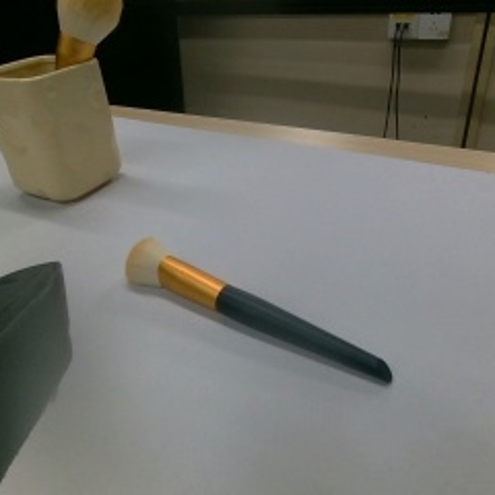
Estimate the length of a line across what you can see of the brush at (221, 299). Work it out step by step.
Actual size: about 16.6 cm
Edge pixels: (130, 253), (388, 383)
Apparent size = sqrt((388 - 130)^2 + (383 - 253)^2) = 289 px
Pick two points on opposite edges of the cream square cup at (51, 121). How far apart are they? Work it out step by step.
Actual size: about 13.7 cm
Edge pixels: (31, 59), (77, 198)
Apparent size = sqrt((77 - 31)^2 + (198 - 59)^2) = 146 px
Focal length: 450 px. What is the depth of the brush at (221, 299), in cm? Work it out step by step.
Depth = focal length * actual size / apparent size = 450 * 16.6 / 289 = 25.8 cm
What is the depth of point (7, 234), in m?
0.359
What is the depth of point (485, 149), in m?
1.393
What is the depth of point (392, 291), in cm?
26.5
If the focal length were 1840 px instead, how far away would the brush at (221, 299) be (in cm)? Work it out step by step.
Depth = focal length * actual size / apparent size = 1840 * 16.6 / 289 = 105.7 cm
